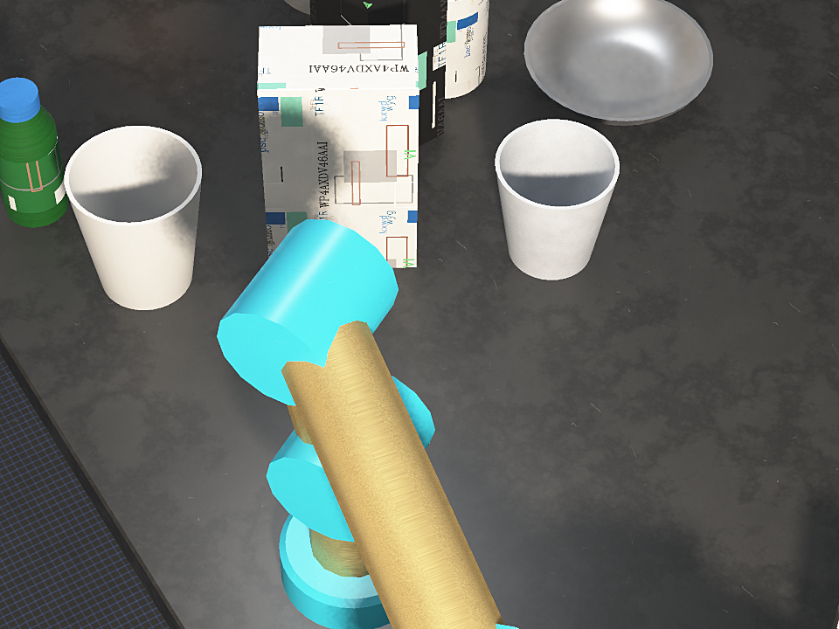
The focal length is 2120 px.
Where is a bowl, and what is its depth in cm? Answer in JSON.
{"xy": [618, 58], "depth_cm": 160.1}
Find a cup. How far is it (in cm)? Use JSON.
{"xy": [138, 192], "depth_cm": 145.1}
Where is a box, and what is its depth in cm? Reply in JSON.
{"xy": [341, 132], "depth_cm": 136.6}
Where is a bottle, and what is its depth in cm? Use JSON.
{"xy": [29, 157], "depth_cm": 143.9}
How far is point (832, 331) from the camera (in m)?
1.441
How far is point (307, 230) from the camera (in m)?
1.135
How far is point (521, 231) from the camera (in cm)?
143.0
